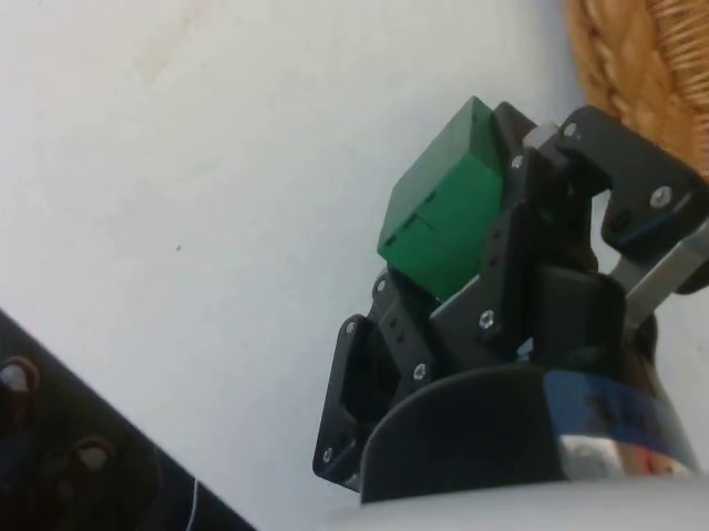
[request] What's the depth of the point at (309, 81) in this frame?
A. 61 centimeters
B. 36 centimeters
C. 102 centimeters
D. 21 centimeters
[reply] B. 36 centimeters
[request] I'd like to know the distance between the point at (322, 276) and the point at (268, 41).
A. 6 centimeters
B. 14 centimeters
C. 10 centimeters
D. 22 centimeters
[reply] B. 14 centimeters
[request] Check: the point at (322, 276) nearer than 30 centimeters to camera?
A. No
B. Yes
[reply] A. No
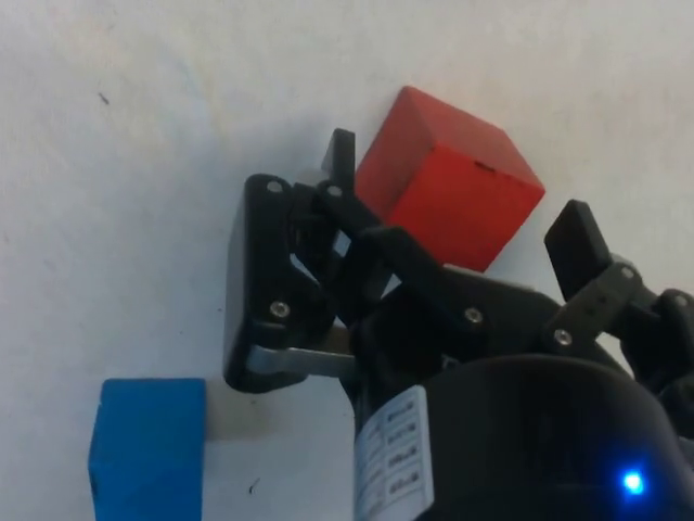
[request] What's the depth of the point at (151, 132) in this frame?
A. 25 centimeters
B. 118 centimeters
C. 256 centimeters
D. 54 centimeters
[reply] A. 25 centimeters
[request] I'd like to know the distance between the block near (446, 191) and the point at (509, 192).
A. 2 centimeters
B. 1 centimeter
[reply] A. 2 centimeters
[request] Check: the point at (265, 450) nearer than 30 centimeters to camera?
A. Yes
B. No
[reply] B. No
